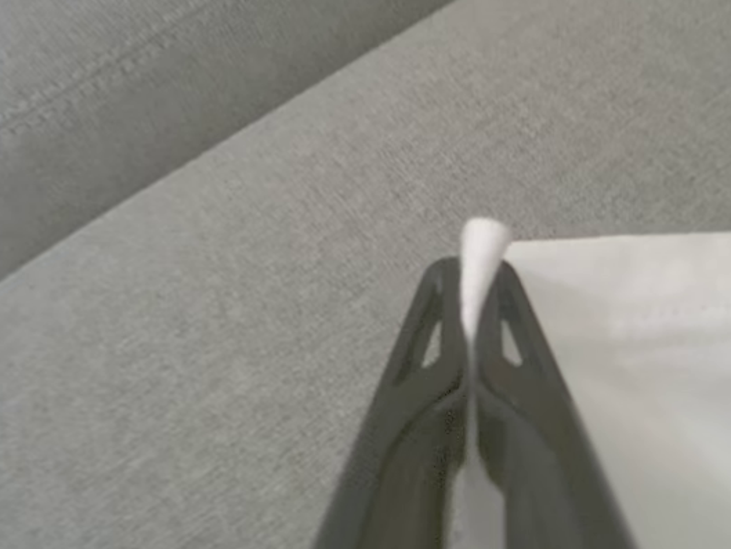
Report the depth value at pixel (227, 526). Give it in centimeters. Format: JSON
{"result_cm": 16.3}
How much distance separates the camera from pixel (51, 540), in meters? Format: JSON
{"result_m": 0.177}
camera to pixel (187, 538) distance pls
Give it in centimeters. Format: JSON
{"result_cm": 16.5}
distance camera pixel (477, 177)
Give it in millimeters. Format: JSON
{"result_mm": 183}
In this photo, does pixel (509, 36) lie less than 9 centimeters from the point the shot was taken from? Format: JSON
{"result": false}
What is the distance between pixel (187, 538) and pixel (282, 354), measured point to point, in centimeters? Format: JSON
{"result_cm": 4.6}
